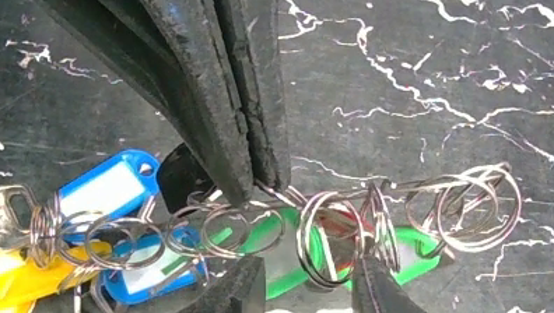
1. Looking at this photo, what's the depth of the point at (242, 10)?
About 0.123 metres.
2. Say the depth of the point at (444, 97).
It's 0.321 metres away.
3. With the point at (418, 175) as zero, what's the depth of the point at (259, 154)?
Around -0.159 metres, I think.
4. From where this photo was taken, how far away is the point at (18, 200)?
Approximately 0.233 metres.
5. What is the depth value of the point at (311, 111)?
I'd estimate 0.290 metres.
